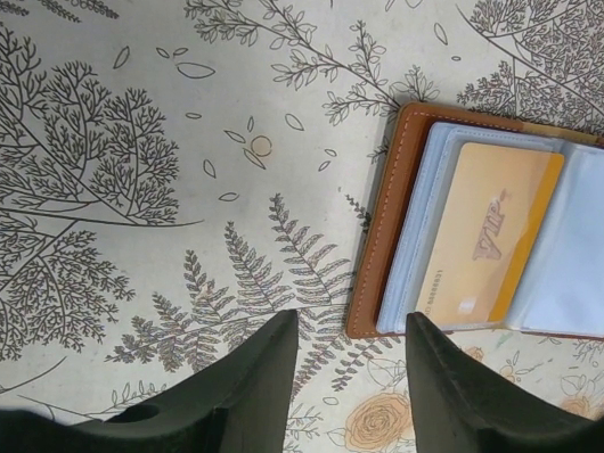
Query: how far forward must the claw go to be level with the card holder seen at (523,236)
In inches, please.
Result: 2.7 in
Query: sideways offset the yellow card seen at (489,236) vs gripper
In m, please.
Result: right 0.059 m
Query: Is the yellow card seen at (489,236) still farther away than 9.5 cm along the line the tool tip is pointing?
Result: nope
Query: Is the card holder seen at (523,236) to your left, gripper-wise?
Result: nope
